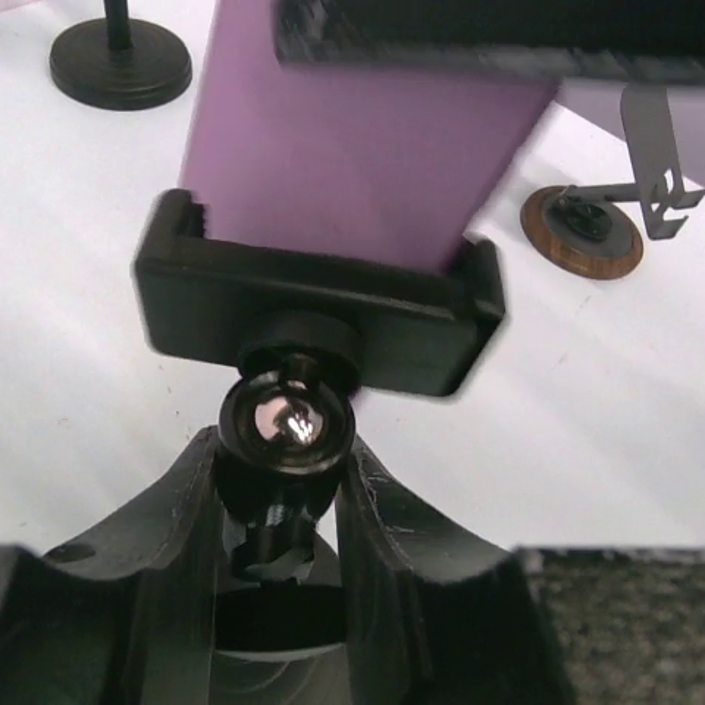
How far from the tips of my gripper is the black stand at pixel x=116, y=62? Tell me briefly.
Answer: Right now, the black stand at pixel x=116, y=62 is 42.1 centimetres from the gripper tips.
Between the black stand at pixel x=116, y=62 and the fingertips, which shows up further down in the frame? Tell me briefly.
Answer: The fingertips are further down in the frame.
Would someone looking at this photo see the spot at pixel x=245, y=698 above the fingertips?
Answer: No.
